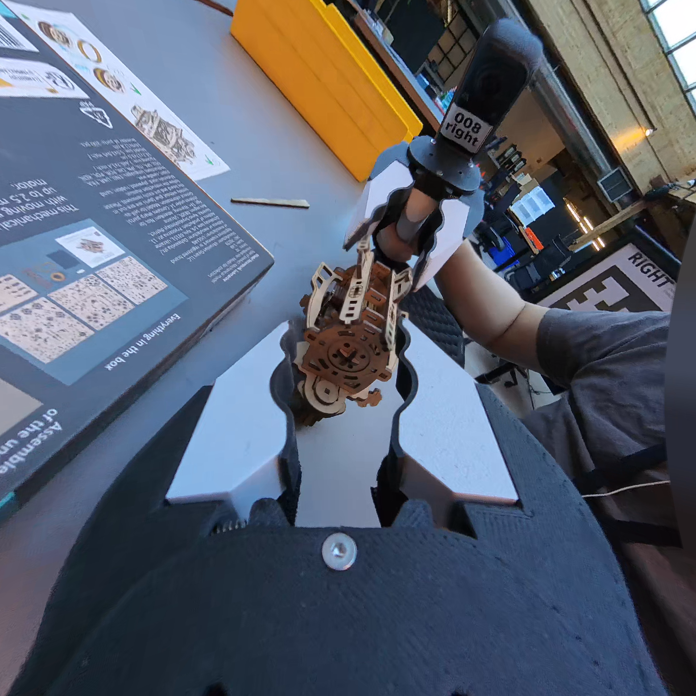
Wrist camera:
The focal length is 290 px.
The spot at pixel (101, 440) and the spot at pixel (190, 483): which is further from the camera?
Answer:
The spot at pixel (101, 440).
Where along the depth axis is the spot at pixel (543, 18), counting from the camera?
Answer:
193.4 in.
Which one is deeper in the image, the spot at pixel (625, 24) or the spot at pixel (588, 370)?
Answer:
The spot at pixel (625, 24).
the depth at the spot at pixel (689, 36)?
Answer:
175.0 in.
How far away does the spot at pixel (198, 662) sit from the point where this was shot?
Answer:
1.5 in.
